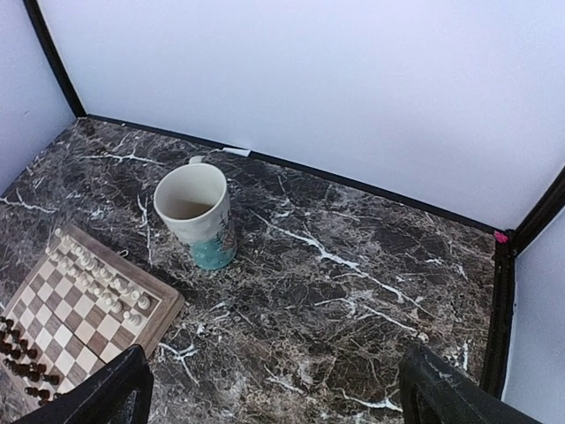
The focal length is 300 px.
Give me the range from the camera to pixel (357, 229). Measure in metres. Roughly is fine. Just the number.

0.47

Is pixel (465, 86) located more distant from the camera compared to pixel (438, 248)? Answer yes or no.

no

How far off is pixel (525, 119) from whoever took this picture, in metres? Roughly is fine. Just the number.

0.30

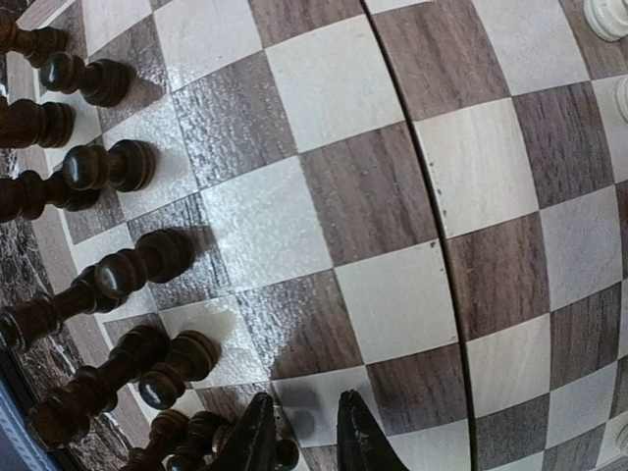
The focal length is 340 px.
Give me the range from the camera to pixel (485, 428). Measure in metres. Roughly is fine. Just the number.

0.09

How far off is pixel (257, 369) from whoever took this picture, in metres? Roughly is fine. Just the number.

0.10

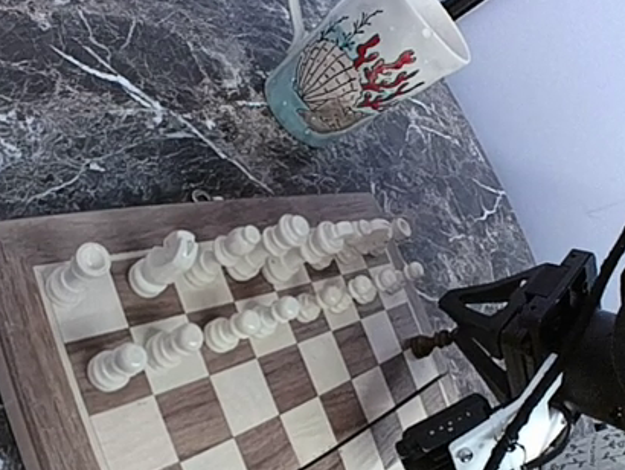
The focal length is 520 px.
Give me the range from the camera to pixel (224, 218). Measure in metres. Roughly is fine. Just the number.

0.27

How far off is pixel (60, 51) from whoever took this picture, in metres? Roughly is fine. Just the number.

0.27

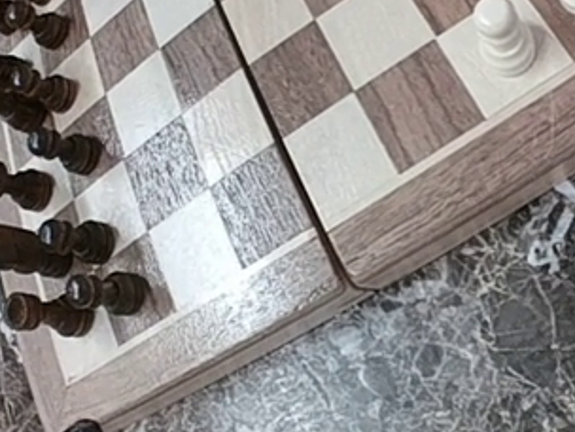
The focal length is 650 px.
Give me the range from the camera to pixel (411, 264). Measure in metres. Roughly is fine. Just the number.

0.19

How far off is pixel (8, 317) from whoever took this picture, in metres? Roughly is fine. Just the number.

0.21

